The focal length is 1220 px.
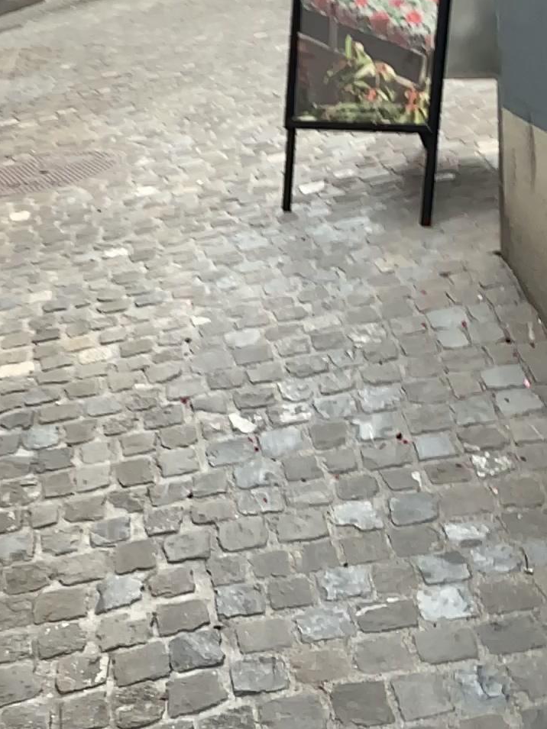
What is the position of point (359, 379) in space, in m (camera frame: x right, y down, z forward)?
(0.20, 0.03, 2.87)

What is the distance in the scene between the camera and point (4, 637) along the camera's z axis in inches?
87.0

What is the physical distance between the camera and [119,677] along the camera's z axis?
2083 millimetres

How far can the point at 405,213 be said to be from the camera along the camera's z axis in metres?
3.75

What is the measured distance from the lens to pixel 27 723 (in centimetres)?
201

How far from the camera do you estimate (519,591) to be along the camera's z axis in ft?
7.13

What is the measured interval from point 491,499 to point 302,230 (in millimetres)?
1527

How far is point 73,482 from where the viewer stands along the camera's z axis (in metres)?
2.64

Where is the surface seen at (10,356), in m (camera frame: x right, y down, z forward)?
(-0.71, -0.02, 3.23)

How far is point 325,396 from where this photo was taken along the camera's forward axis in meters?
2.82

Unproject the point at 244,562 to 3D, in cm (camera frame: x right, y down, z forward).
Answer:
(-5, 38, 233)

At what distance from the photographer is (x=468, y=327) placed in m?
3.01

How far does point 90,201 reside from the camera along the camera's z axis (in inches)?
174
